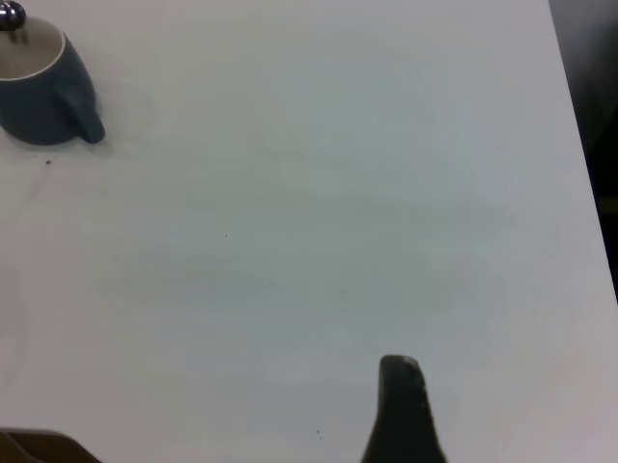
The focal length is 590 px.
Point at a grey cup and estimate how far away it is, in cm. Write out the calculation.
Location: (39, 96)
Edge pixels: (52, 25), (52, 144)
Size in pixels = 144 - 25 = 119 px
Actual size ≈ 10.9 cm
Depth = focal length × actual size / size in pixels = 590 × 10.9 / 119 = 54.0 cm
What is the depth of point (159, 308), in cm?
49.0
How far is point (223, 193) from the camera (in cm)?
54.5
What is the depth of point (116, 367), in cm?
46.6
